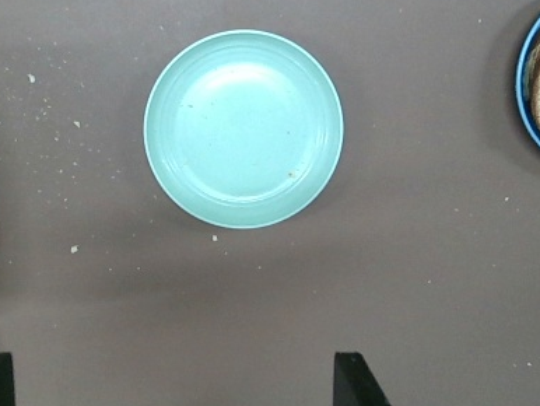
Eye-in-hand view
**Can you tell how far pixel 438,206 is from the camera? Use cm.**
It's about 59.6 centimeters away.

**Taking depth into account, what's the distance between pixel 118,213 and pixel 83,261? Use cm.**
It's about 6.5 centimeters.

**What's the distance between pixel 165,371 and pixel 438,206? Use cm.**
I'd say 34.5 centimeters.

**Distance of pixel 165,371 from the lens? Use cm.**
60.5 centimeters or so.

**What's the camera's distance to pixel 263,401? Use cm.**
Looks like 62.5 centimeters.

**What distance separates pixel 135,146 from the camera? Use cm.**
I'd say 54.7 centimeters.

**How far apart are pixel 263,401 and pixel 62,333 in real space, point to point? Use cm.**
I get 23.5 centimeters.

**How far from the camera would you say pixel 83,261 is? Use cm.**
The depth is 56.8 centimeters.

